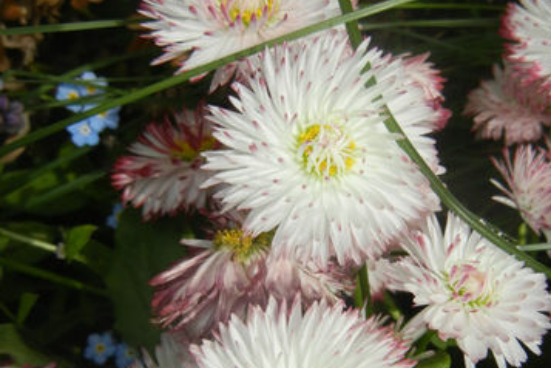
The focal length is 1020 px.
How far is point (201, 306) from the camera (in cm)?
19.1
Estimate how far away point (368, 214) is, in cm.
17.5
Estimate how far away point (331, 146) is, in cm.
17.6
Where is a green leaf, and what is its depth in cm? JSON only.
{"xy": [138, 272], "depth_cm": 22.8}
